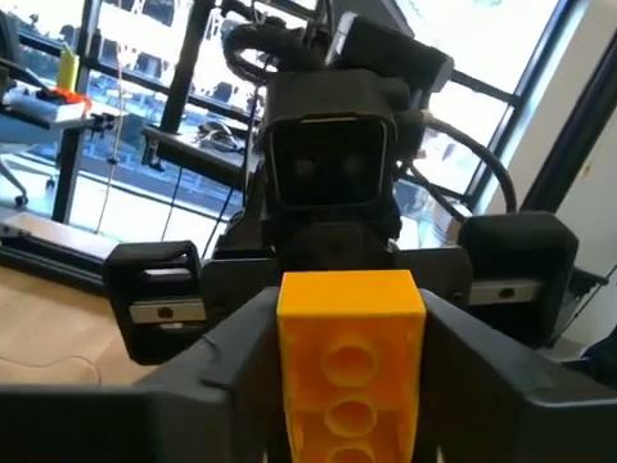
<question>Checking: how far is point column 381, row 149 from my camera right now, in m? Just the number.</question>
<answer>0.168</answer>
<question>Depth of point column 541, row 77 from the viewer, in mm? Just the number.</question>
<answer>3041</answer>
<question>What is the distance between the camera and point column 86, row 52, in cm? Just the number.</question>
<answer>302.4</answer>
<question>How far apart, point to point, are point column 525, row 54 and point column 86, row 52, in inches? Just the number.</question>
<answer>128.3</answer>
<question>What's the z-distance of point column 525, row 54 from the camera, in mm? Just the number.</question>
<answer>3126</answer>
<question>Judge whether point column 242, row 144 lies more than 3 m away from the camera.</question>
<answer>no</answer>
